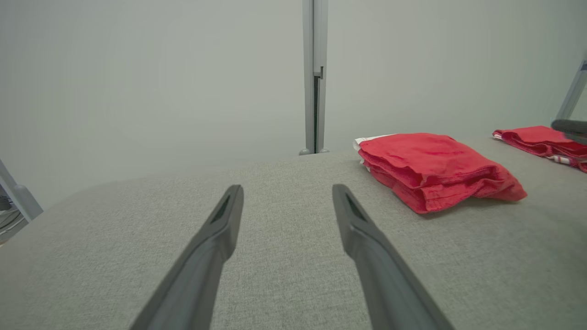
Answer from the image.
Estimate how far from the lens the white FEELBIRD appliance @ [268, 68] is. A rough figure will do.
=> White FEELBIRD appliance not found.
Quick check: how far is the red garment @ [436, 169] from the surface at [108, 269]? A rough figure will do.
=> 15 inches.
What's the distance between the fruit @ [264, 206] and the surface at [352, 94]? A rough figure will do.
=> Fruit not found.
